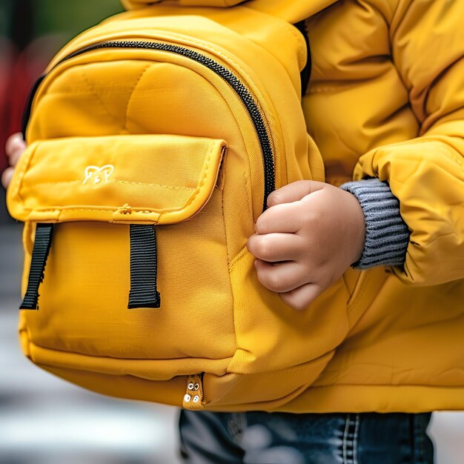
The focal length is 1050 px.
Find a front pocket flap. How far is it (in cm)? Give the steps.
Pixel: (116, 178)
Edge pixels: (9, 188), (218, 170)
Size in the image = √((218 - 9)² + (188 - 170)²) = 210 px
Physical size ≈ 14.2 cm
Depth = focal length · physical size / size in the image = 1050 · 14.2 / 210 = 71.0 cm
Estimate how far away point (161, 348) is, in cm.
69.8
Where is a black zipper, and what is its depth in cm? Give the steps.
Pixel: (205, 63)
Edge pixels: (74, 52), (265, 125)
Size in the image = √((265 - 74)² + (125 - 52)²) = 204 px
Physical size ≈ 13.5 cm
Depth = focal length · physical size / size in the image = 1050 · 13.5 / 204 = 69.5 cm
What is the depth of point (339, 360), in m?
0.760
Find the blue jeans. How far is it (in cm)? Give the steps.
Pixel: (305, 437)
Edge pixels: (182, 437), (429, 439)
Size in the image = √((429 - 182)² + (439 - 437)²) = 247 px
Physical size ≈ 18.5 cm
Depth = focal length · physical size / size in the image = 1050 · 18.5 / 247 = 78.6 cm
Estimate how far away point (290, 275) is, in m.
0.669
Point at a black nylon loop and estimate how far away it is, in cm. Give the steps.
Pixel: (38, 264)
Edge pixels: (28, 308), (46, 224)
Size in the image = √((46 - 28)² + (308 - 224)²) = 86 px
Physical size ≈ 6.1 cm
Depth = focal length · physical size / size in the image = 1050 · 6.1 / 86 = 74.5 cm
